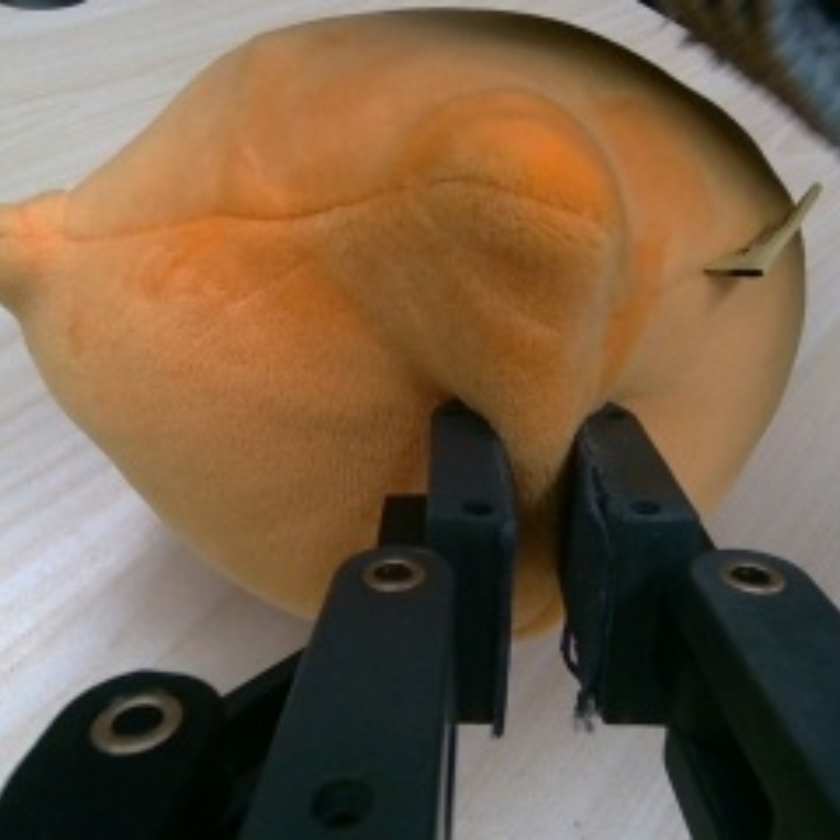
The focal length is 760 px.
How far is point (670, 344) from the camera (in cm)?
10.1
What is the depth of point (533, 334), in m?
0.088
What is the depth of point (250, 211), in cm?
9.7
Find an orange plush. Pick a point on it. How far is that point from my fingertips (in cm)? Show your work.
Where the fingertips would meet: pixel (531, 463), depth ≈ 11.2 cm
Orange plush: pixel (428, 208), depth ≈ 8.5 cm
Forward = object depth − fingertip depth = 8.5 − 11.2 = -2.7 cm
Right of the fingertips ≈ -1.4 cm
Down from the fingertips ≈ -3.0 cm
Distance = √(forward² + right² + down²) = √((-2.7)² + (-1.4)² + (-3.0)²) = 4.3 cm
